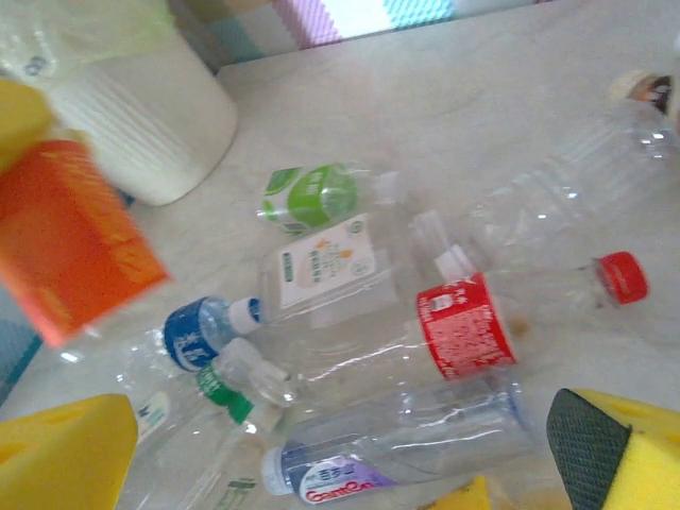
Which object, the red-labelled bottle at [462, 324] or the surface at [198, 336], has more distance to the camera? Reply in plain English.
The surface at [198, 336].
Camera-to-held orange bottle at [69, 244] range in metres? Reply in plain English.
Its depth is about 0.169 meters.
Tell me the distance between the camera and the surface at [503, 304]. Answer in metres. Reply in plain English.
Roughly 0.253 meters.
